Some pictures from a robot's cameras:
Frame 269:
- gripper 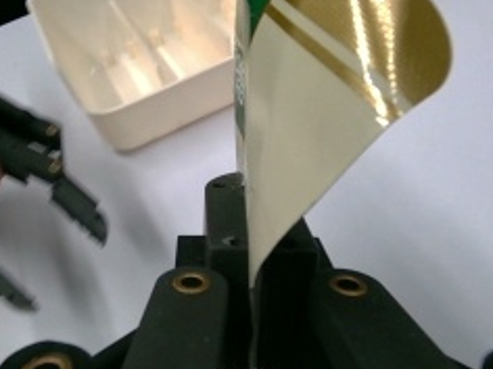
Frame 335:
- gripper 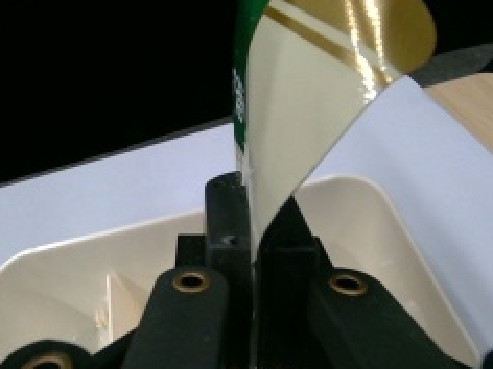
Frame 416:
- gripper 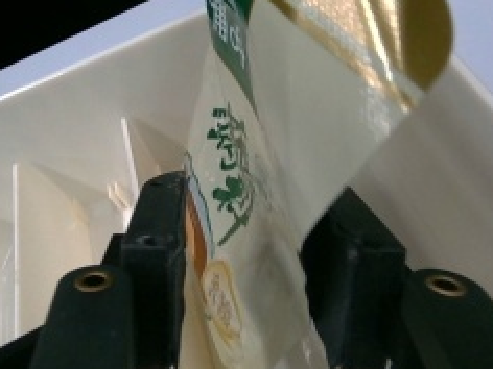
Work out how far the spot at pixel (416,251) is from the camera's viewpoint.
20.5 cm
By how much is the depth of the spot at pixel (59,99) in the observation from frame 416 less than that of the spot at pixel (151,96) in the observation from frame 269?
12.2 cm
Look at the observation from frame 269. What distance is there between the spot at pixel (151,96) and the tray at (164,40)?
14.3 cm
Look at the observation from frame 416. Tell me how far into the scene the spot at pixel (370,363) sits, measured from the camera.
8.2 cm
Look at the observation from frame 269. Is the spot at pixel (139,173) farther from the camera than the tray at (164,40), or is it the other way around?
the tray at (164,40)
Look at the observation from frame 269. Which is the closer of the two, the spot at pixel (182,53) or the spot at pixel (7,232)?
the spot at pixel (7,232)
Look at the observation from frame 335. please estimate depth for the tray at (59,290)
28.9 cm
